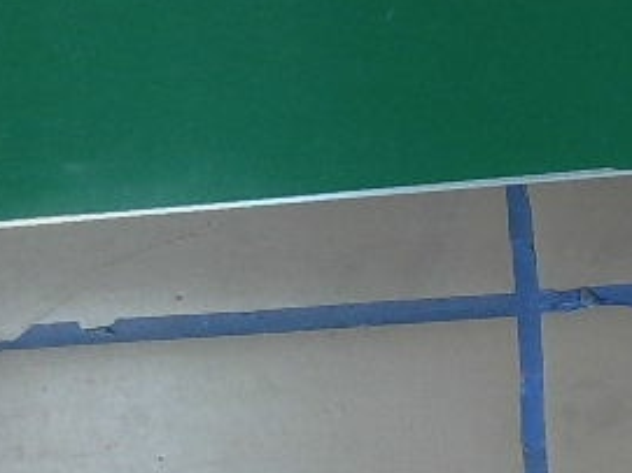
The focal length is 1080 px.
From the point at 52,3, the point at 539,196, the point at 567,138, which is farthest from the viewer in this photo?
the point at 539,196

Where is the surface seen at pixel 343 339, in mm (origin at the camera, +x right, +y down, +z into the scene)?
(12, 44, 462)

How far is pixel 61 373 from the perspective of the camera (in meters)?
0.481

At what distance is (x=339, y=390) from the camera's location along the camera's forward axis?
463mm

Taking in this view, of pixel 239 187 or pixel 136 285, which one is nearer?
pixel 239 187

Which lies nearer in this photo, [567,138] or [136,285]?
[567,138]

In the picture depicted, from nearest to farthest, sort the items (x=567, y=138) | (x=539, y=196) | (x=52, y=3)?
1. (x=567, y=138)
2. (x=52, y=3)
3. (x=539, y=196)

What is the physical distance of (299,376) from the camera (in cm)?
46.5

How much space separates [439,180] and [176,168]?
93 mm

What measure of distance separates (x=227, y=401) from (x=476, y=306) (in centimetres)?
11.5

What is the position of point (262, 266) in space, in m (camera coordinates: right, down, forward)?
(-0.022, 0.013, 0.467)

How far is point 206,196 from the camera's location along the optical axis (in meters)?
0.393

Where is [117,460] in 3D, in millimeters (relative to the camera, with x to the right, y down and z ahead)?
(-85, 97, 479)

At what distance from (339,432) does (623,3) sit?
0.213m

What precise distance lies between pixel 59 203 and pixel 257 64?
8.6 cm

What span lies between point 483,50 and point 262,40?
0.255 feet

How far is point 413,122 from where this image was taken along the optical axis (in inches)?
15.05

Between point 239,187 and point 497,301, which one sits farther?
point 497,301

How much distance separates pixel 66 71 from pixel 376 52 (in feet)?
0.360

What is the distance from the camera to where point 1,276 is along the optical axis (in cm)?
48.4

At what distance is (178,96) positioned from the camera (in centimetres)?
39.6

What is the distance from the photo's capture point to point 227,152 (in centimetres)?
39.3

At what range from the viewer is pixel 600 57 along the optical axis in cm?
37.3
